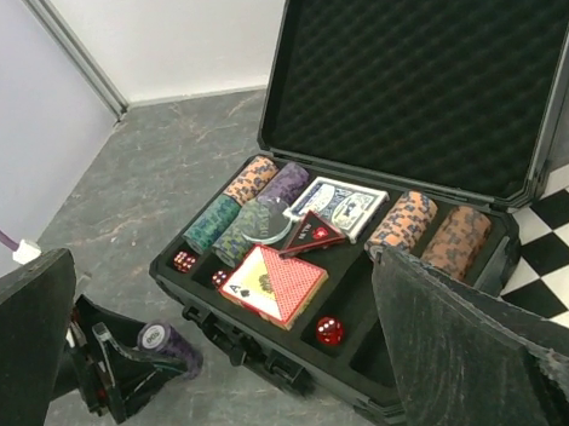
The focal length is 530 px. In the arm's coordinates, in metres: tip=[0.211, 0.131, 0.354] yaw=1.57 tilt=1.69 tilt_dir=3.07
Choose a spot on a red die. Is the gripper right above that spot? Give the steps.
Red die: at (328, 326)
Spot straight below the gripper: below the image
Gap right in the image ≈ -0.049 m
Gap up in the image ≈ 0.157 m
Image right, in the arm's axes = (cos(yaw), sin(yaw)) = (cos(1.57), sin(1.57)) = (0.001, 1.000)
Image up, in the arm's axes = (-sin(yaw), cos(yaw)) = (-1.000, 0.001)
Move = gap right * image right + gap up * image up = -0.049 * (0.001, 1.000) + 0.157 * (-1.000, 0.001) = (-0.157, -0.049) m
New position = tip + move = (0.211, 0.131) + (-0.157, -0.049) = (0.054, 0.082) m
Length of the move = sqrt((-0.157)^2 + (-0.049)^2) = 0.164 m
Lined up (within 0.02 m)? 0.164 >= 0.02, so no
